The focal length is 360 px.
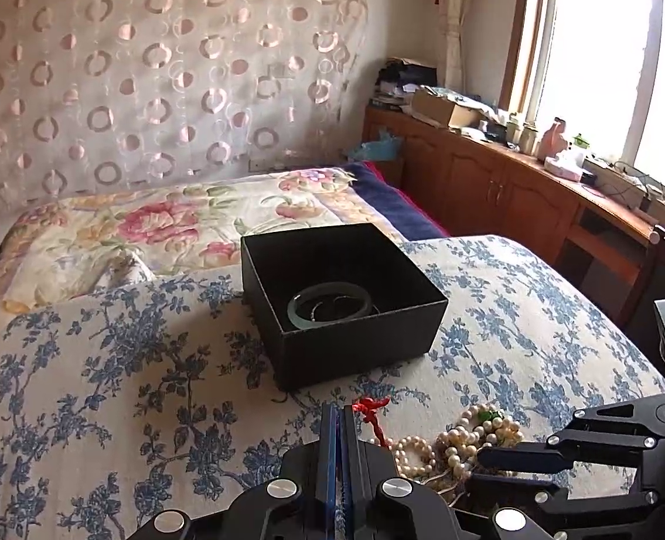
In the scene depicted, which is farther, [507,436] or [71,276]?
[71,276]

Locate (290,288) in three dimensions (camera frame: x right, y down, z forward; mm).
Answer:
(-38, 17, 331)

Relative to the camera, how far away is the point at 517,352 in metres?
0.296

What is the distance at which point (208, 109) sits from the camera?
1.801 m

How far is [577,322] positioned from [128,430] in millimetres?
456

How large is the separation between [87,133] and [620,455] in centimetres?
219.5

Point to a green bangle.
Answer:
(332, 309)

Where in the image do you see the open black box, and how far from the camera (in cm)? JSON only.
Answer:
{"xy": [355, 350], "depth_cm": 24.2}

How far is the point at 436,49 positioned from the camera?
1922 mm

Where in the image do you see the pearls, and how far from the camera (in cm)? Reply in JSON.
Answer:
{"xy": [461, 438], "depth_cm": 19.9}

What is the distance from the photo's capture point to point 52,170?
1494mm

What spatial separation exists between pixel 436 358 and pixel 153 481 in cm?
23.1

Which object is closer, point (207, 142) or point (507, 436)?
point (507, 436)

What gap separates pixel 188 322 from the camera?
290 mm

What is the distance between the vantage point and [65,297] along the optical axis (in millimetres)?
704

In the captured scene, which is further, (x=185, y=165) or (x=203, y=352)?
(x=185, y=165)

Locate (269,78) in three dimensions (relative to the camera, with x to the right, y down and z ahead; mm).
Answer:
(-358, -1113, 1846)

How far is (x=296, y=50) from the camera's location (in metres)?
1.799

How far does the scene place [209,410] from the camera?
21.9cm

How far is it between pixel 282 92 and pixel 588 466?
215.6cm

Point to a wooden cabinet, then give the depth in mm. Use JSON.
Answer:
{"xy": [507, 197], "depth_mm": 1422}
